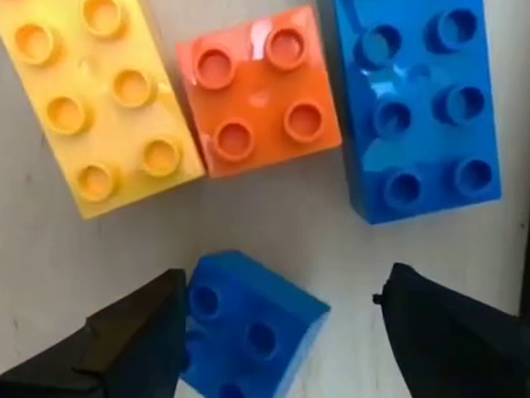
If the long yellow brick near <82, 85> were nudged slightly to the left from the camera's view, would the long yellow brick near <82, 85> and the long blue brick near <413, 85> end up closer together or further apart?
further apart
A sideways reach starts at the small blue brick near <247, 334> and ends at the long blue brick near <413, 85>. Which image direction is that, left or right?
right
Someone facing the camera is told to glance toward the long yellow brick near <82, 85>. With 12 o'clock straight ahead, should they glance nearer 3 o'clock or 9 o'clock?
3 o'clock
